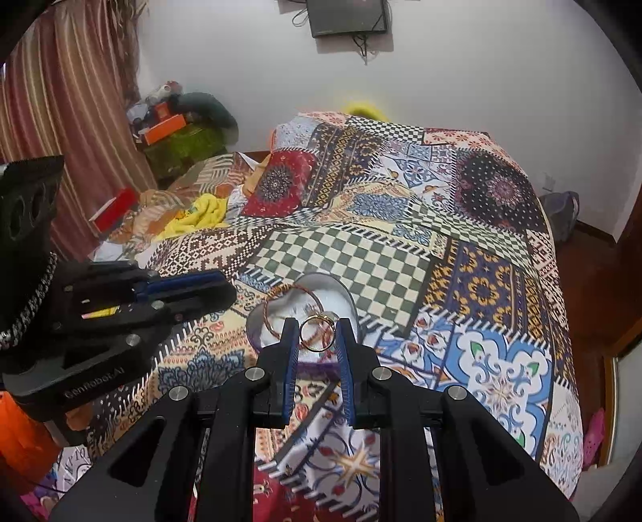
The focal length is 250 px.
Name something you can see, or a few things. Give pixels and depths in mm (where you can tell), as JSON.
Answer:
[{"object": "thin gold bangle", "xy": [316, 333]}, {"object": "red box", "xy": [114, 209], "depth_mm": 919}, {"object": "round white-lined jewelry box", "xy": [341, 297], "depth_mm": 229}]

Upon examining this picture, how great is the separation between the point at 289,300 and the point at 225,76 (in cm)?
174.1

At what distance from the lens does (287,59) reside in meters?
1.07

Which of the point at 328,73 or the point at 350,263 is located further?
the point at 328,73

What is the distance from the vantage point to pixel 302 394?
0.19 m

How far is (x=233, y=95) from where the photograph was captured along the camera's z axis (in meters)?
1.34

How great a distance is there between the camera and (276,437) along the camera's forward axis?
0.520ft

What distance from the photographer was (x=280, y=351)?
3.67 inches

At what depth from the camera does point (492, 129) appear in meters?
0.93

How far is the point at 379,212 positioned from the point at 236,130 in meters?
1.62

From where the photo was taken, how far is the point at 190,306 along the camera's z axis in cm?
12.4

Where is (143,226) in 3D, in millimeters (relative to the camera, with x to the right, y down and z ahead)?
(-643, -149, 776)

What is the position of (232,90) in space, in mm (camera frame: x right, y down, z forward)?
(-548, -1194, 1311)

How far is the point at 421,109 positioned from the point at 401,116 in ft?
0.41

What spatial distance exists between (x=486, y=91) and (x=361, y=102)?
71.7 centimetres

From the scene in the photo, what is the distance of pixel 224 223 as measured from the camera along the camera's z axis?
61.1 cm

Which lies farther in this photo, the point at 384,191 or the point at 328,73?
the point at 328,73

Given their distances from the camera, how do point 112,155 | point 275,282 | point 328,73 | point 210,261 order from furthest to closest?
point 112,155 → point 328,73 → point 210,261 → point 275,282
